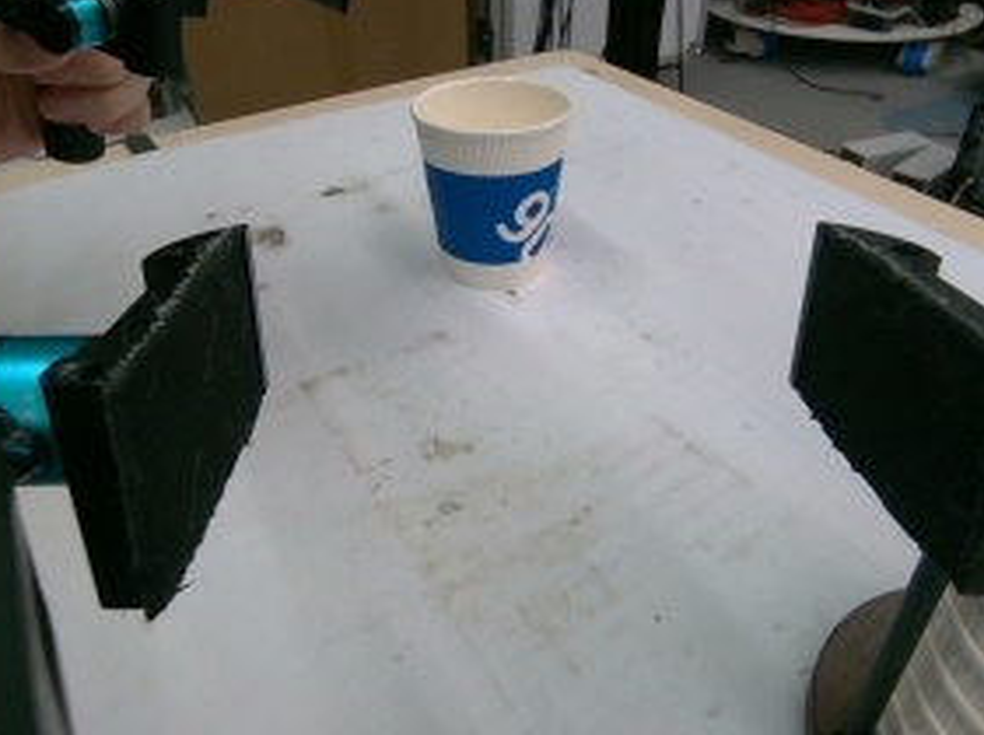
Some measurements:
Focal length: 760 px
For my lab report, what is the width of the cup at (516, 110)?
0.064 metres
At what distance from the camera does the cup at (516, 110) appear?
0.404 metres
